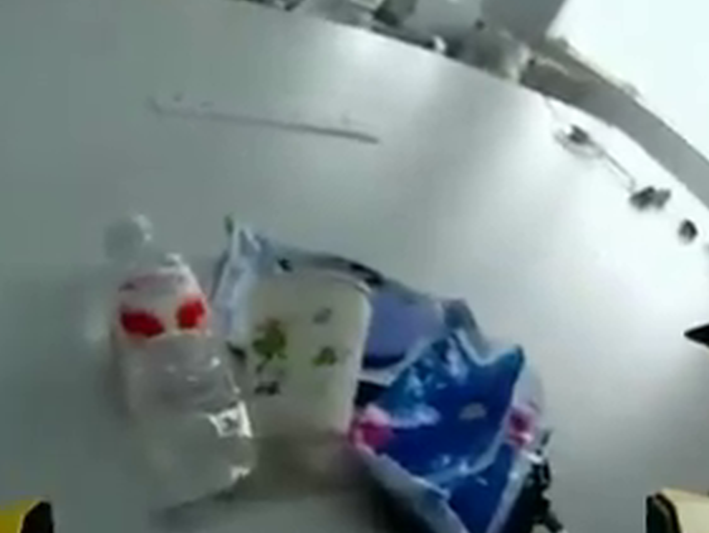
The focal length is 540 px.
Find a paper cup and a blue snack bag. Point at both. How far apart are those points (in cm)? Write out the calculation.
Paper cup: at (309, 314), depth ≈ 27.4 cm
Blue snack bag: at (447, 440), depth ≈ 28.6 cm
Difference in the image plane ≈ 10.5 cm
Depth difference = 28.6 − 27.4 = 1.2 cm
Total distance = √(difference in the image plane² + depth difference²) = √(10.5² + 1.2²) = 10.6 cm
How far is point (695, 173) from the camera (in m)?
2.023
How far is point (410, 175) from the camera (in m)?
0.639
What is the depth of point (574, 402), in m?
0.428
